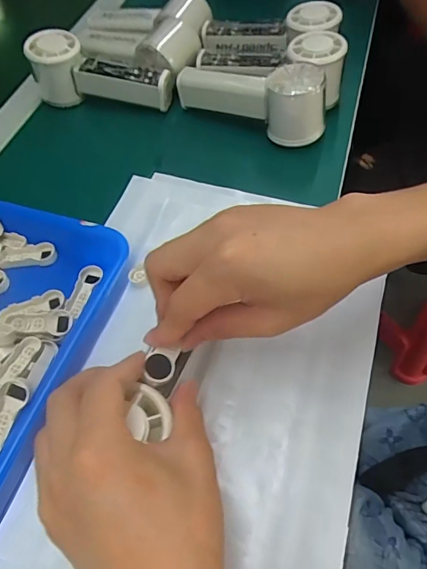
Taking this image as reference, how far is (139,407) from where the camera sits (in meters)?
0.235

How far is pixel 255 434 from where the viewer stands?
277 mm

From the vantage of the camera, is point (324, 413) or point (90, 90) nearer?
point (324, 413)

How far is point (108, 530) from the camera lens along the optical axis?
0.178m

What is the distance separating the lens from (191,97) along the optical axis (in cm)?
44.8

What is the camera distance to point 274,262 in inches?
8.13

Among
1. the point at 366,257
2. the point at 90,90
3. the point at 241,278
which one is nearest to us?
the point at 241,278

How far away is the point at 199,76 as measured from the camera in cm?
43.9

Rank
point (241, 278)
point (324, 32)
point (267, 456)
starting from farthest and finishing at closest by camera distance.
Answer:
point (324, 32) → point (267, 456) → point (241, 278)

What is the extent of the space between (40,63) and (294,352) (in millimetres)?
388

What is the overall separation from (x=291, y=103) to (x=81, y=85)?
0.764 feet

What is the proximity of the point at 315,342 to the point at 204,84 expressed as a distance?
28.9 centimetres

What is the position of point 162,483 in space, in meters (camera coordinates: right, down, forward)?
(-0.022, 0.086, 0.184)

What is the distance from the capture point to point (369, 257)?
23.1 cm

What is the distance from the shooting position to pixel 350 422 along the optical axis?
275mm

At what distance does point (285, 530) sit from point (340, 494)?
0.039 meters

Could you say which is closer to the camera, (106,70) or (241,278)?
(241,278)

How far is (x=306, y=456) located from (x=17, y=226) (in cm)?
29.8

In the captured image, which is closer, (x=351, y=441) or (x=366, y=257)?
(x=366, y=257)

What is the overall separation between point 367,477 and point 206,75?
0.430 m

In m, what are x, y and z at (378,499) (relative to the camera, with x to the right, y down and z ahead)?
(0.153, 0.200, 0.392)

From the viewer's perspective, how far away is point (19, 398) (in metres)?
0.275

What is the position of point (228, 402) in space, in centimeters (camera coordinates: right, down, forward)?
(1.0, 8.1, 29.0)
